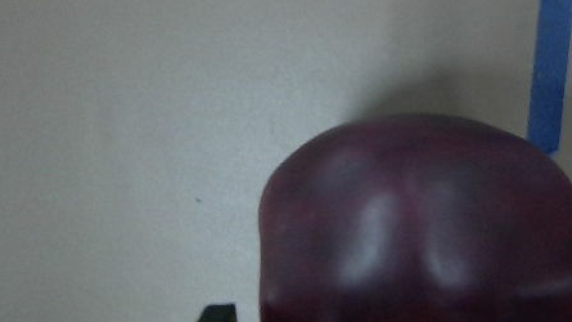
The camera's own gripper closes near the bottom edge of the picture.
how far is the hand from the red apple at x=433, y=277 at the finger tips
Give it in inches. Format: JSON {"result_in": 1.3}
